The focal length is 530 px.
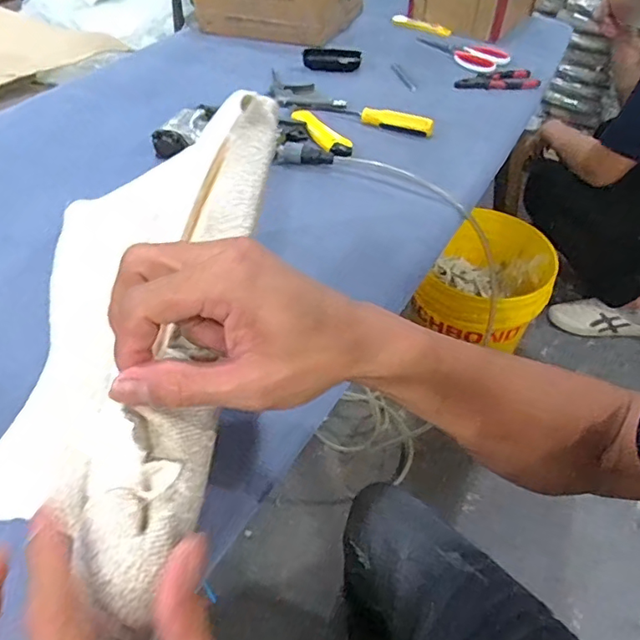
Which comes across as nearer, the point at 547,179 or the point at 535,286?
the point at 535,286

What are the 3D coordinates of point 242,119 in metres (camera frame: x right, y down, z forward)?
(-0.060, -0.156, 0.407)

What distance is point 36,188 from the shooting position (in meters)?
0.721

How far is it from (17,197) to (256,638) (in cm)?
87.9

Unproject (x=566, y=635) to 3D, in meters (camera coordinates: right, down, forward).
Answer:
(0.244, 0.310, 0.542)

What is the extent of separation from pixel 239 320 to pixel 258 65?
35.28 inches

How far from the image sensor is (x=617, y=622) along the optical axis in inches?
40.89

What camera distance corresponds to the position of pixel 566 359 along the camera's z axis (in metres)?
1.472

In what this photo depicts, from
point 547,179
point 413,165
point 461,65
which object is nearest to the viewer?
point 413,165

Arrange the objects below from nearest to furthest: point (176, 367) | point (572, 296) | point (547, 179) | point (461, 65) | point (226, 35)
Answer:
point (176, 367) → point (461, 65) → point (226, 35) → point (547, 179) → point (572, 296)

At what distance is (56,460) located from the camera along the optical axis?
275 millimetres

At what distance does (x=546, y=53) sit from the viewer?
109.8 cm

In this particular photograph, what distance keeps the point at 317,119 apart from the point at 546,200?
89.7 cm

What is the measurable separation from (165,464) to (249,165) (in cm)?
23.4

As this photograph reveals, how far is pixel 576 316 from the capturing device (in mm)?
1508

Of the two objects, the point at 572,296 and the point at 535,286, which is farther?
the point at 572,296

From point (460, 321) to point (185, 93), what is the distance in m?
0.722

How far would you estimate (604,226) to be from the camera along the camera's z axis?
151.8cm

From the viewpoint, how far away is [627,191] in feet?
4.622

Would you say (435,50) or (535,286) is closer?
(435,50)

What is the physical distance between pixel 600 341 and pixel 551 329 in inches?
5.27

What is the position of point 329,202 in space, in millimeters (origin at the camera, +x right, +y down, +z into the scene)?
(13, -156, 699)

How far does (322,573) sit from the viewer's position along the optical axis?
1.103 meters
